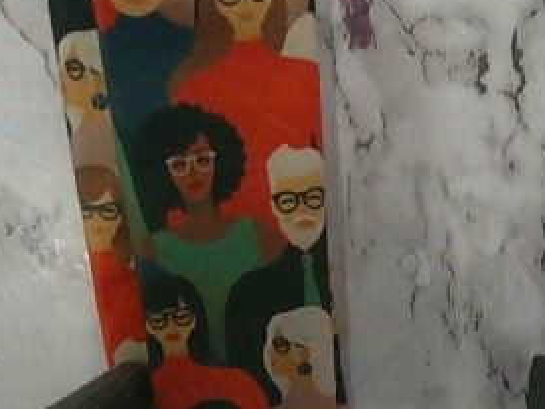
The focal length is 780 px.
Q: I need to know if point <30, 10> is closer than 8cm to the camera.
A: No
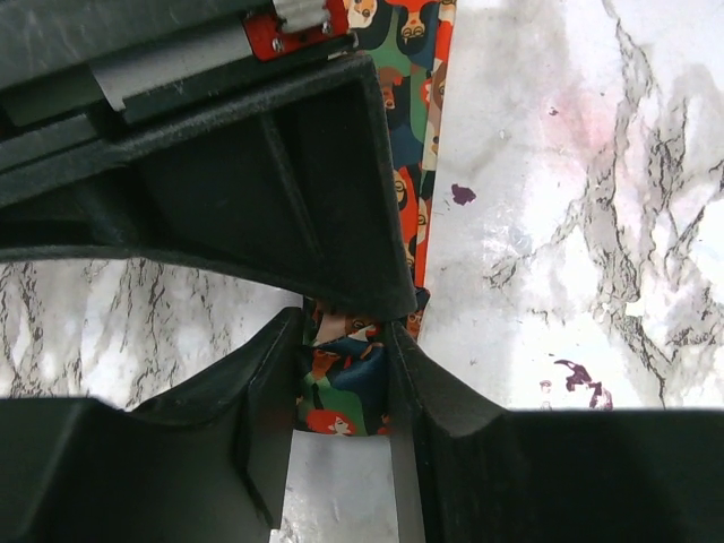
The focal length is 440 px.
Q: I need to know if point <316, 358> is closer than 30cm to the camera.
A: Yes
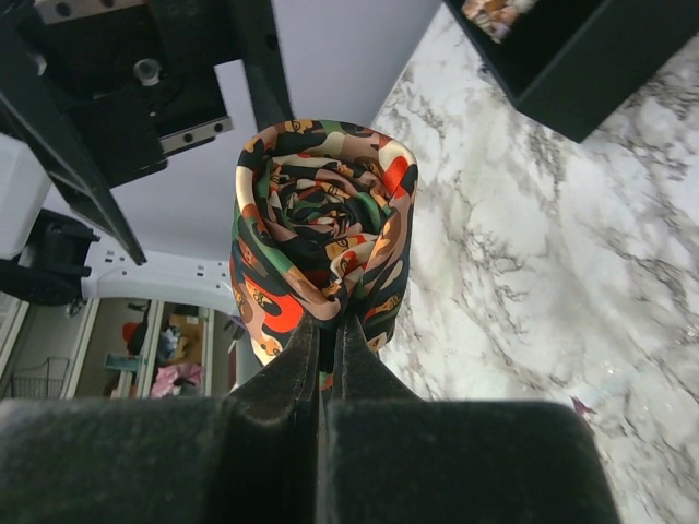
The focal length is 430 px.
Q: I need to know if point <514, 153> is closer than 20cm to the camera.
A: No
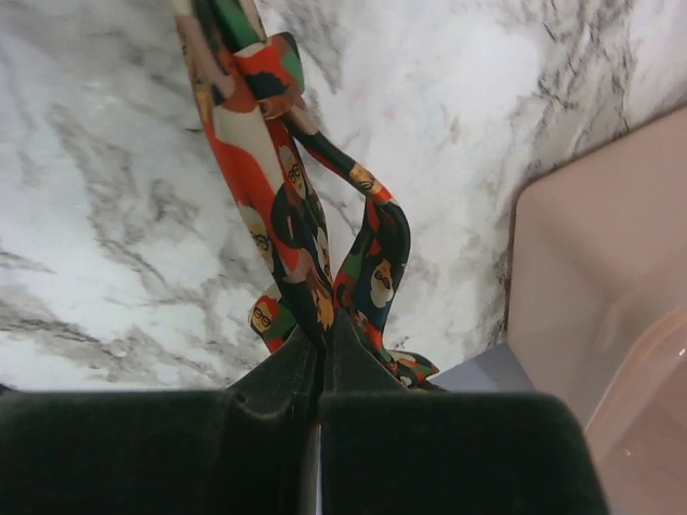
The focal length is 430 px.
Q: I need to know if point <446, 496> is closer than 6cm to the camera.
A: Yes
